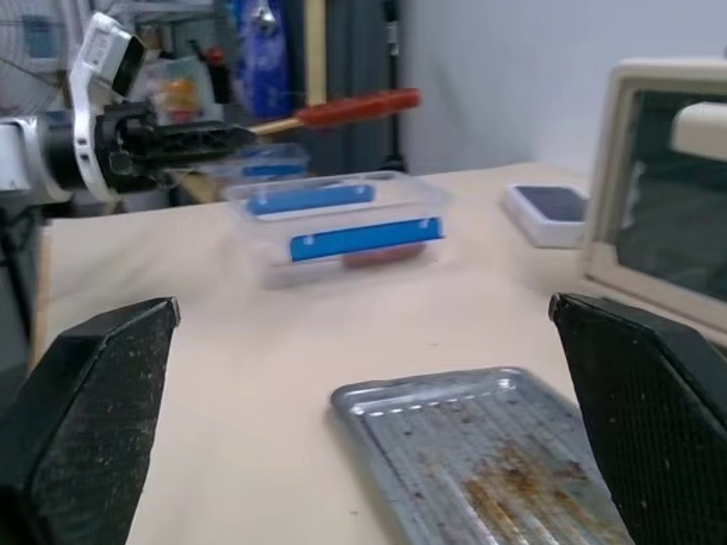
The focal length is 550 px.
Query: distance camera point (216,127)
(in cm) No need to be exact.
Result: 40 centimeters
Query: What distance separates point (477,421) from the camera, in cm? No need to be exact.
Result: 32 centimeters
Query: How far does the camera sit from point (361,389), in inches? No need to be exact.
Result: 13 inches
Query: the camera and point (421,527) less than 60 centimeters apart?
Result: yes
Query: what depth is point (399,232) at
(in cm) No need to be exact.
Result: 50 centimeters
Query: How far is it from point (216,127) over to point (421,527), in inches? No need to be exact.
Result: 12 inches
